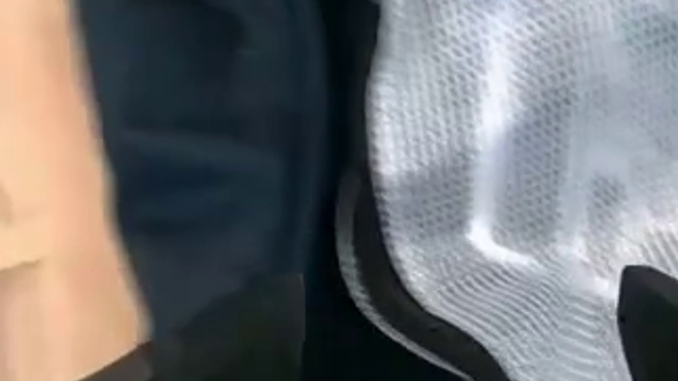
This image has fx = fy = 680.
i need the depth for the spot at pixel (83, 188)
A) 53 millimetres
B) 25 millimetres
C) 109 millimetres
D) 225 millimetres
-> D
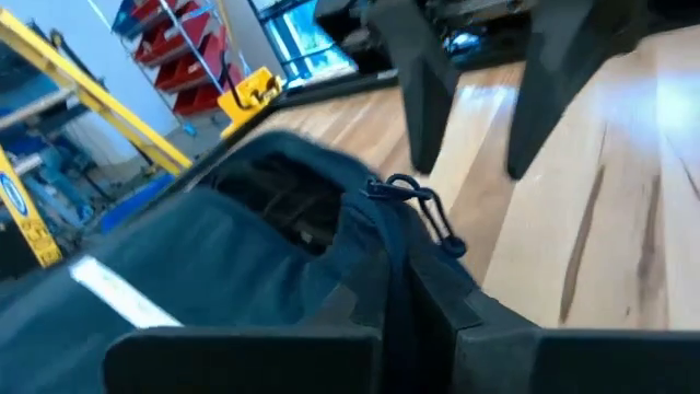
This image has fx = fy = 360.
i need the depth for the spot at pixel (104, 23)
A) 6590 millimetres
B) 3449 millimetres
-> B
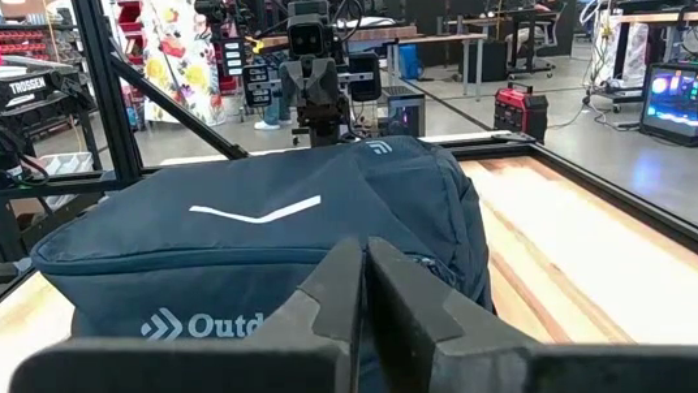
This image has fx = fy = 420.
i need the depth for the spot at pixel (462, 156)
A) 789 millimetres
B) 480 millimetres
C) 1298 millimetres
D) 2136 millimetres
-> A
